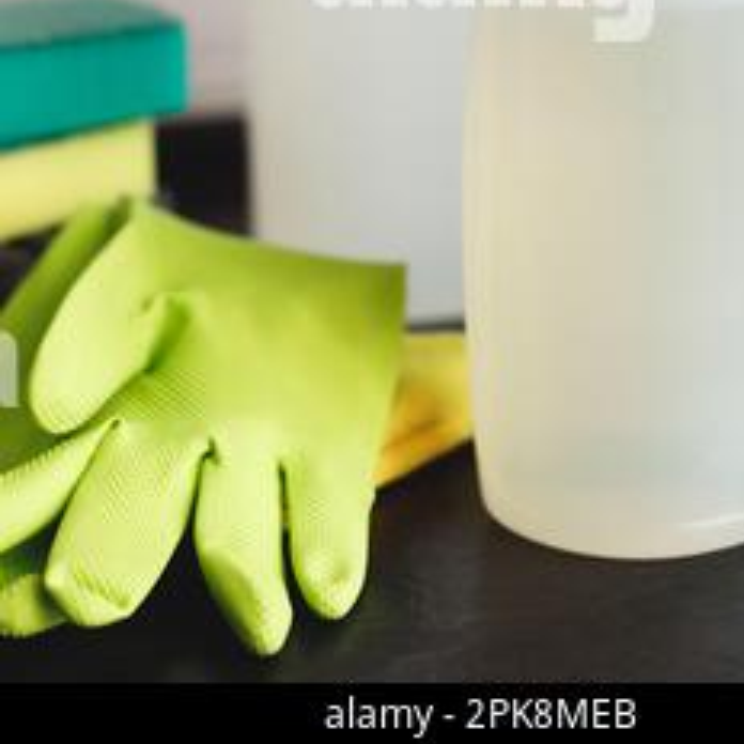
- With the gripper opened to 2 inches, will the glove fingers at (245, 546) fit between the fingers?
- Yes
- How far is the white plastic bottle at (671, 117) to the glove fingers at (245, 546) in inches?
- About 5.4 inches
